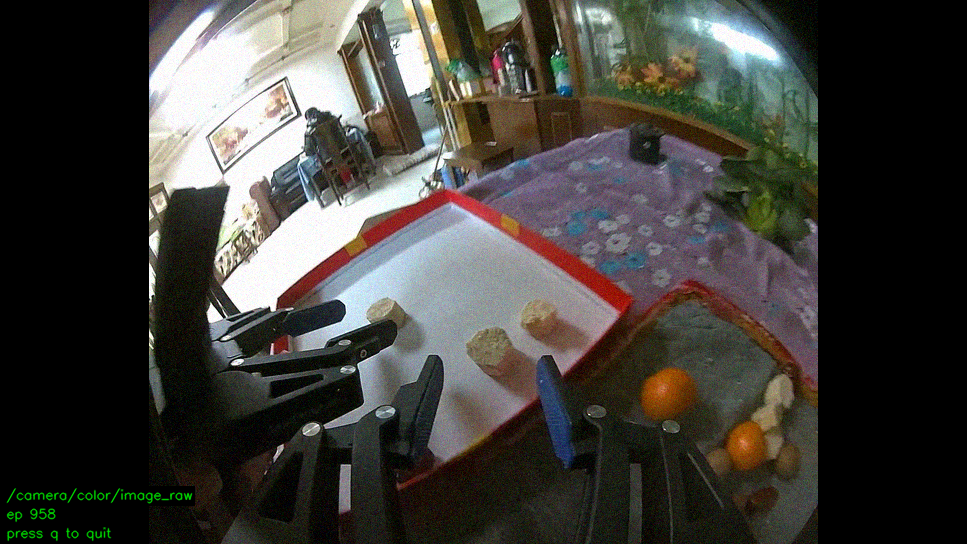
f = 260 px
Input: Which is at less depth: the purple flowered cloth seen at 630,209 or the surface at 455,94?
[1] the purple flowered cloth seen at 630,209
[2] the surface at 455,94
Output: [1] the purple flowered cloth seen at 630,209
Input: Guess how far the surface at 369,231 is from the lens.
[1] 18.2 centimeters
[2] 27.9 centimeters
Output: [2] 27.9 centimeters
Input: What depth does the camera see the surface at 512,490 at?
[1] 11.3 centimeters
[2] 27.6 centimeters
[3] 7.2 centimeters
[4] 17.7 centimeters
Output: [1] 11.3 centimeters
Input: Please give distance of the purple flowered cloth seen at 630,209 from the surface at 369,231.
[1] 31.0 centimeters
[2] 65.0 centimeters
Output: [1] 31.0 centimeters
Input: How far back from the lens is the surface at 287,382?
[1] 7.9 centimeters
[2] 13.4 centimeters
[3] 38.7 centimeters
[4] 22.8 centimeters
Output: [1] 7.9 centimeters
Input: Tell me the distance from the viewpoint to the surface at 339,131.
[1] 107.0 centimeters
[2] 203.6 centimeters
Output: [2] 203.6 centimeters
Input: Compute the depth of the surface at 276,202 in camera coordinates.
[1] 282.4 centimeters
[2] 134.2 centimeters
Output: [1] 282.4 centimeters
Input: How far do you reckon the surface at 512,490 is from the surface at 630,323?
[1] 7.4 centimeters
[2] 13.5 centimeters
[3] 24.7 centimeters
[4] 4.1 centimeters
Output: [2] 13.5 centimeters
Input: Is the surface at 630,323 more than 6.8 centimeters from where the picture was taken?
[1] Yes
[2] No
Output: [1] Yes
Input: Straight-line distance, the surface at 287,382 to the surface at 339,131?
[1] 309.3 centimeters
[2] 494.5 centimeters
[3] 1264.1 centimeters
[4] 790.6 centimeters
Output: [1] 309.3 centimeters
